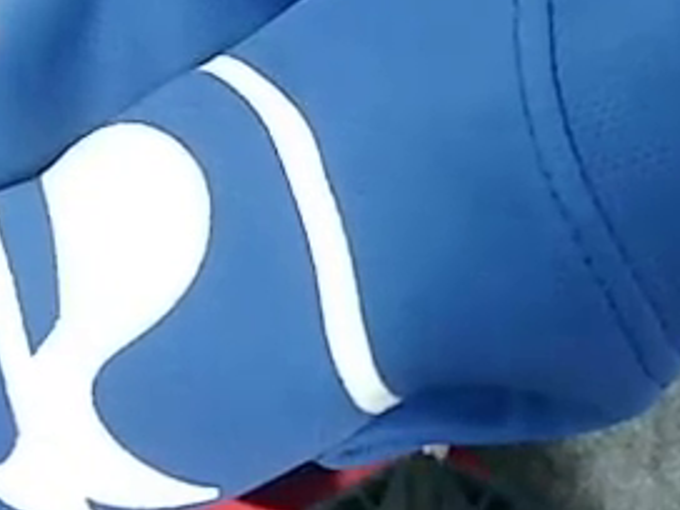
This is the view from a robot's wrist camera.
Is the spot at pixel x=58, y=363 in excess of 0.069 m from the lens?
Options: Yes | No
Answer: Yes
